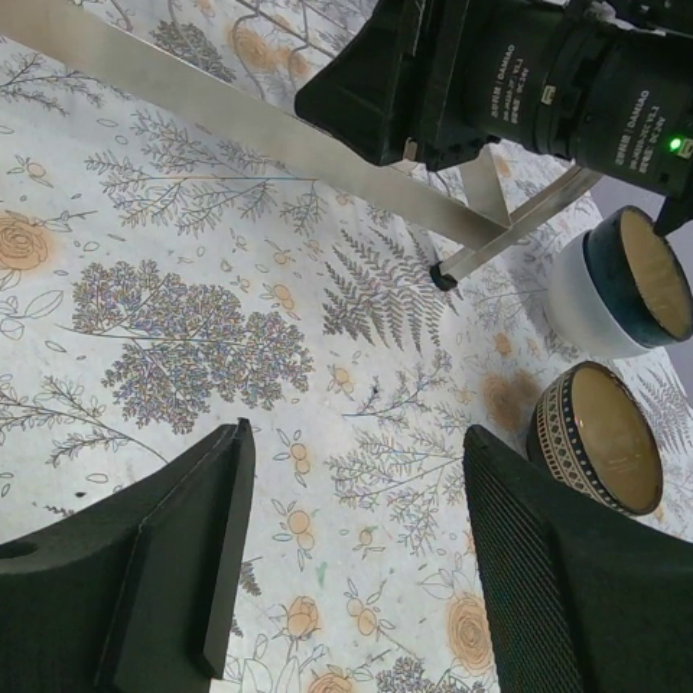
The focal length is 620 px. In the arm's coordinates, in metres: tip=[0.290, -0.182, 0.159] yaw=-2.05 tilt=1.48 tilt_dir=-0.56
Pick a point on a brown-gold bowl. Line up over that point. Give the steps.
Brown-gold bowl: at (625, 482)
Going straight down, the gripper lands at: (120, 557)
Gap right in the image ~ 0.325 m
Gap up in the image ~ 0.096 m
Image right, in the arm's axes = (cos(yaw), sin(yaw)) = (cos(-2.05), sin(-2.05)) = (-0.461, -0.887)
Image up, in the arm's axes = (-sin(yaw), cos(yaw)) = (0.887, -0.461)
Move = gap right * image right + gap up * image up = 0.325 * (-0.461, -0.887) + 0.096 * (0.887, -0.461) = (-0.065, -0.333) m
Goal = tip + move = (0.290, -0.182) + (-0.065, -0.333) = (0.225, -0.515) m
Length of the move = sqrt((-0.065)**2 + (-0.333)**2) = 0.339 m
Already lined up (within 0.02 m)? 0.339 >= 0.02, so no
